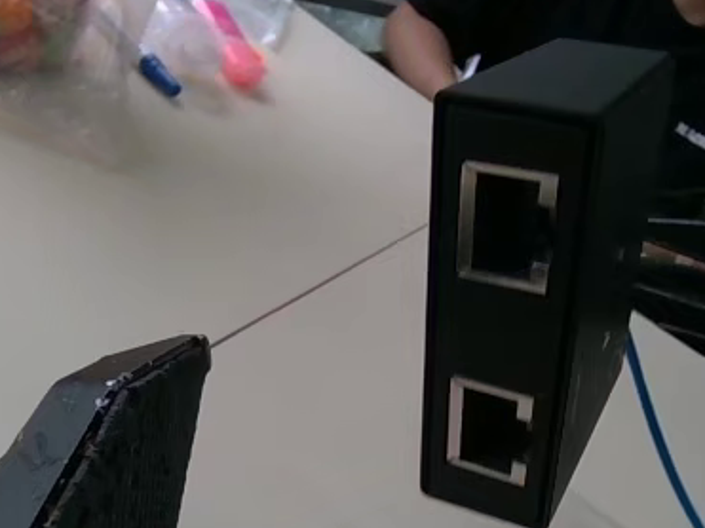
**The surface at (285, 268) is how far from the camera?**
The camera is 38.7 cm from the surface at (285, 268).

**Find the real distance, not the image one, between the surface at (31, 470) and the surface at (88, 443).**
Just about 0.5 cm.

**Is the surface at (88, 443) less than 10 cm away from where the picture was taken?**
yep

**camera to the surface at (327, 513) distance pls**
Looks like 26.3 cm.

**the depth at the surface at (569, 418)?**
Approximately 10.1 cm.

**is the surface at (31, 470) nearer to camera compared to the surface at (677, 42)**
yep

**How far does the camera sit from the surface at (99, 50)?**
Somewhere near 40.8 cm.

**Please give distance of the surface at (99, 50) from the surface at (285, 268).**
~15.3 cm

